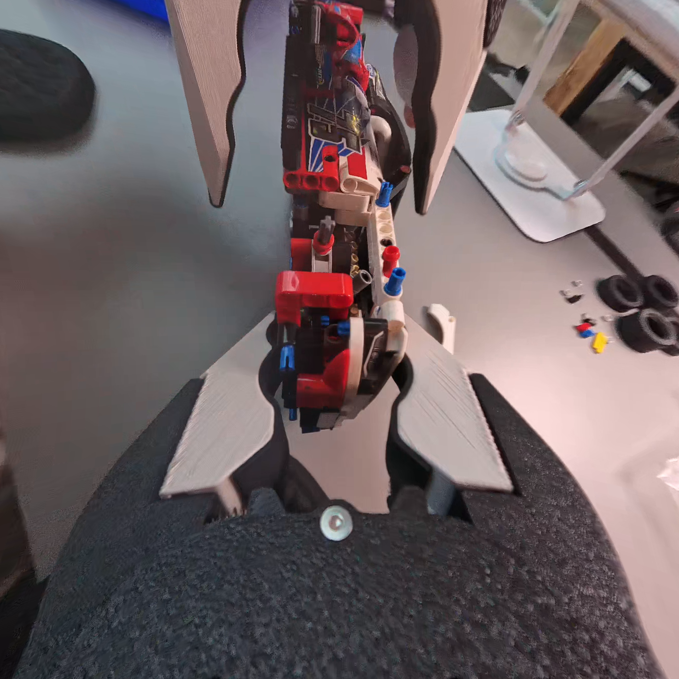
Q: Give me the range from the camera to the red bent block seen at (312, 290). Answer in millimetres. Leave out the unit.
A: 89
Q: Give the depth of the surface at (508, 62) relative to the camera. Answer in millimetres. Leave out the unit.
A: 2187
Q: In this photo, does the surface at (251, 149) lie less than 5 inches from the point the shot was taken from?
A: No
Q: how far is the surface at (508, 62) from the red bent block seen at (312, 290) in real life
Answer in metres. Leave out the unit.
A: 3.250
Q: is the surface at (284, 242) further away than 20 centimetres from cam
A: Yes
